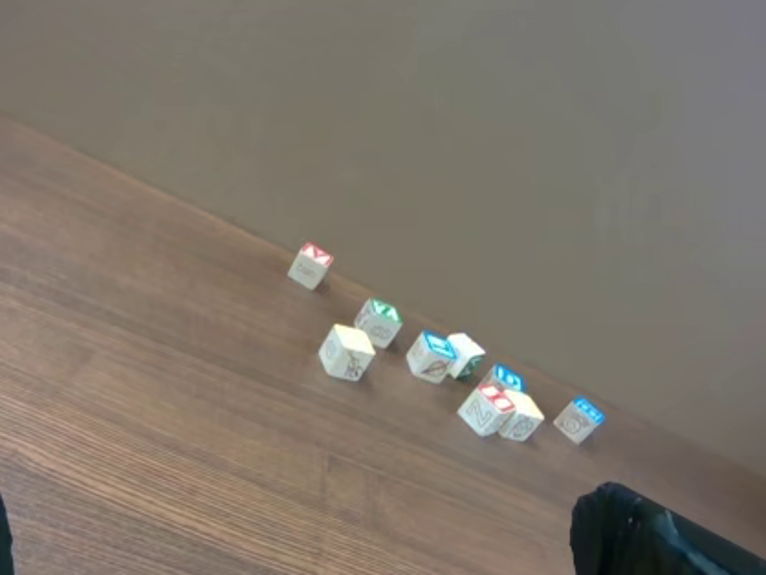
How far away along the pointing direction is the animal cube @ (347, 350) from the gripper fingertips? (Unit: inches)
12.8 inches ahead.
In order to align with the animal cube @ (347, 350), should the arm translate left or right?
The animal cube @ (347, 350)? right.
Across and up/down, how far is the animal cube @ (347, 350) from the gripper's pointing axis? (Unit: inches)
It's 1.3 inches to the right and 6.3 inches down.
